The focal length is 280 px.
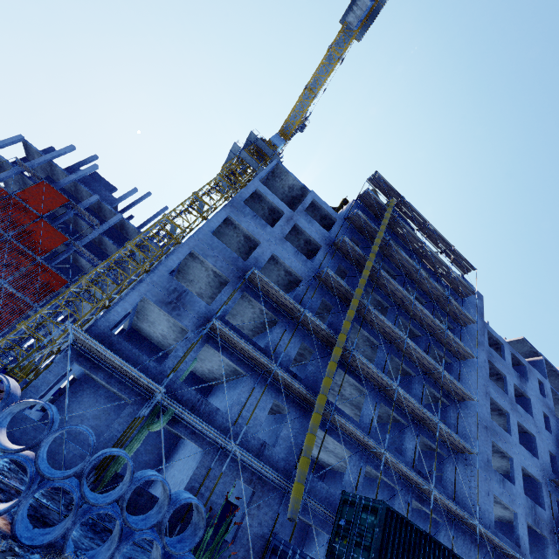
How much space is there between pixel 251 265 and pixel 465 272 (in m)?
27.3

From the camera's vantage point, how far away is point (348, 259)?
76.1ft

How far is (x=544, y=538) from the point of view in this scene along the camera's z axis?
22484mm

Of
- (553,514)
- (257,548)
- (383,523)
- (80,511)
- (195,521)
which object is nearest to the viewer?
(80,511)

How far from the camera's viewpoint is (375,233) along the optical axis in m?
25.1

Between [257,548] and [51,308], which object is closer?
[257,548]

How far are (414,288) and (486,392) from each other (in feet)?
37.3

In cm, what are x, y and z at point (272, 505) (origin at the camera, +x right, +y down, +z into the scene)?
(-31, 1074, 1330)

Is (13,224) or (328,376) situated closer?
(328,376)

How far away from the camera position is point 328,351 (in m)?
18.7

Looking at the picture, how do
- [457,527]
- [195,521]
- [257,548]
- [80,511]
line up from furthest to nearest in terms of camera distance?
[457,527], [257,548], [195,521], [80,511]

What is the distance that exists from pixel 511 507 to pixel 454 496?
7.12 meters

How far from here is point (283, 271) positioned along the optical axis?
21.4 meters

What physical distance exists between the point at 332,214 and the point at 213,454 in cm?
2008

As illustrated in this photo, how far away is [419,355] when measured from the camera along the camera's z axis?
69.5 feet

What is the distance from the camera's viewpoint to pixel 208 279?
19.1m

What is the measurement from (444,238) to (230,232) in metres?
24.0

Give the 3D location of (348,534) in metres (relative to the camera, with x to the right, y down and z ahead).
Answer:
(2.69, 10.03, 10.98)

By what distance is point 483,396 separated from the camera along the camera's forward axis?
25.3 m

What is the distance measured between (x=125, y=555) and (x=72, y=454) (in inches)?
165

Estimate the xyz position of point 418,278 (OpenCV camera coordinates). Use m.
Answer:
(13.06, -0.12, 26.20)

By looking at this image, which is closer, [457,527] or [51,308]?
[457,527]

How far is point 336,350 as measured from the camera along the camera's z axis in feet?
52.1
